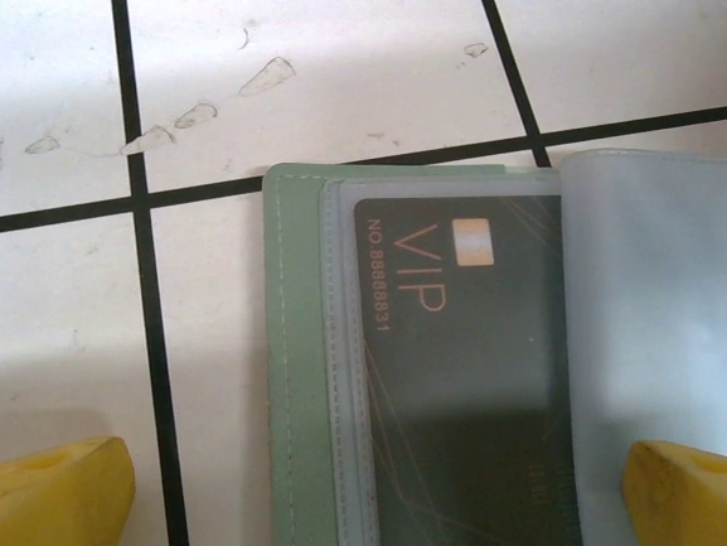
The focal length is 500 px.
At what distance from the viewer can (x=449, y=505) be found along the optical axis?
9.5cm

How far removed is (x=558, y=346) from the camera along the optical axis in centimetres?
10.7

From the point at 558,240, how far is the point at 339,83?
0.07 meters

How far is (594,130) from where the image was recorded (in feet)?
0.43

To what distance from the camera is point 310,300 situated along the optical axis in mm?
106

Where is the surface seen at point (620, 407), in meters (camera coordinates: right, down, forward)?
(0.052, 0.027, 0.098)

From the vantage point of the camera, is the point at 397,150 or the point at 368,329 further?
the point at 397,150

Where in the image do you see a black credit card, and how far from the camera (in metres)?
(474, 381), 0.103 metres

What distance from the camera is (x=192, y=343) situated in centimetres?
10.9

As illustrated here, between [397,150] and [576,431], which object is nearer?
[576,431]

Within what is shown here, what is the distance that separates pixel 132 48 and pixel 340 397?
0.337 ft

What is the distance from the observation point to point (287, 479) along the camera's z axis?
0.10 metres

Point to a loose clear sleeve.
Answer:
(675, 293)

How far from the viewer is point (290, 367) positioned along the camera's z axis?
0.335 ft

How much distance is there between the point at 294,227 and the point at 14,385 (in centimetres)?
6.7

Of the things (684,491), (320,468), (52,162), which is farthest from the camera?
(52,162)

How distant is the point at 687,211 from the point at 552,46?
6.1cm

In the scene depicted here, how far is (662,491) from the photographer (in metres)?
0.08

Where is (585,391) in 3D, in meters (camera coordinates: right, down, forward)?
(0.046, 0.024, 0.101)
